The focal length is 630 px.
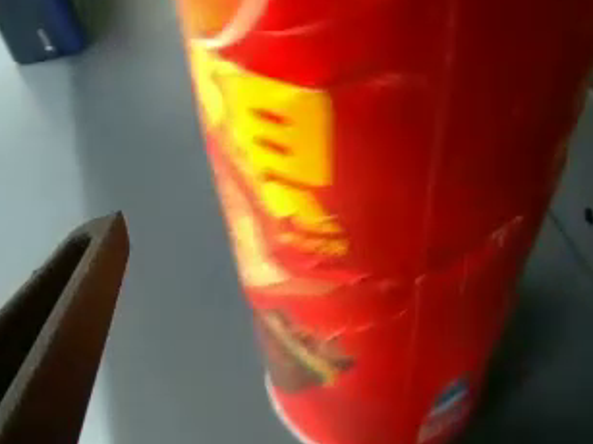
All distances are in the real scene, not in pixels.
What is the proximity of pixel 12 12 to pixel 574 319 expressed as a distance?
0.285 m

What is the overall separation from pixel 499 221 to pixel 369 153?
0.098 feet

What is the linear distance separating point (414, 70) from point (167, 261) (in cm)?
18.5

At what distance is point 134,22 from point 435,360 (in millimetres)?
287

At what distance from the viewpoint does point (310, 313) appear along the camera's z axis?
125 millimetres

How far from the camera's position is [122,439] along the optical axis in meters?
0.205

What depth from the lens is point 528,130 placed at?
3.60 inches

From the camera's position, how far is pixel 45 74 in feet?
1.099

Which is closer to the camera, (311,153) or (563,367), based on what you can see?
(311,153)

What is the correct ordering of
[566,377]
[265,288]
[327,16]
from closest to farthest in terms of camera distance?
[327,16], [265,288], [566,377]

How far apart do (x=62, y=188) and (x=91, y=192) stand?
0.047 ft

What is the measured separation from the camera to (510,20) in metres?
0.076

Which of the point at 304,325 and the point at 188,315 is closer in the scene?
the point at 304,325

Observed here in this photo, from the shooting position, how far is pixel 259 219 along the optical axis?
0.365 feet

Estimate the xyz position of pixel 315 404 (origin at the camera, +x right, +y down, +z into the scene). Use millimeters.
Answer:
(5, 46, 158)

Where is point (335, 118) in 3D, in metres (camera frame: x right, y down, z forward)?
(0.005, -0.014, 0.086)

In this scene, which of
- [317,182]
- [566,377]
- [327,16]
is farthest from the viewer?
[566,377]

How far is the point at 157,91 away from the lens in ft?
1.039

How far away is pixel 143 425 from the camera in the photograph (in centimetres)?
20.7

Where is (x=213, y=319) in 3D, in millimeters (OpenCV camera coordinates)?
(-29, 36, 230)

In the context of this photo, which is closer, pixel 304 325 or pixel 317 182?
pixel 317 182

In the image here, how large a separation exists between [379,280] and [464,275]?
1.6 cm

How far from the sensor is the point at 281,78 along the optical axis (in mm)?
84
